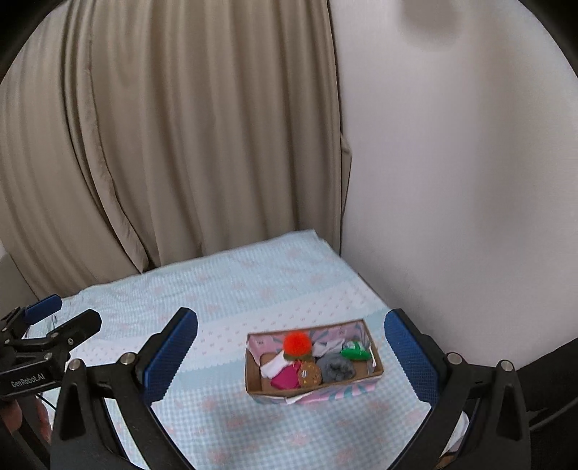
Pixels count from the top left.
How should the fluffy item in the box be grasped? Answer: Gently, with a light grip
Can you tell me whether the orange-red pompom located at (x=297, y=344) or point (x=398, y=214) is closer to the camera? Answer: The orange-red pompom located at (x=297, y=344).
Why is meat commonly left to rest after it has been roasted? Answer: Resting allows the juices to settle in the meat, so that fewer are lost when it is carved.
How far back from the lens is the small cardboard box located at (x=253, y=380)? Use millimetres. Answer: About 493 mm.
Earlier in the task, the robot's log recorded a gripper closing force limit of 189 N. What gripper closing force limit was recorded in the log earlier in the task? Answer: 189 N
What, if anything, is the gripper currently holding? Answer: Nothing
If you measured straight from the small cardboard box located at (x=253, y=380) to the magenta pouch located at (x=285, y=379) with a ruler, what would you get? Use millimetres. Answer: About 84 mm.
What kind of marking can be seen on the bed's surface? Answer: The pale bed surface has a small, scattered print.
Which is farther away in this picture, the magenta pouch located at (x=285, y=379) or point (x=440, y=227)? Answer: Point (x=440, y=227).
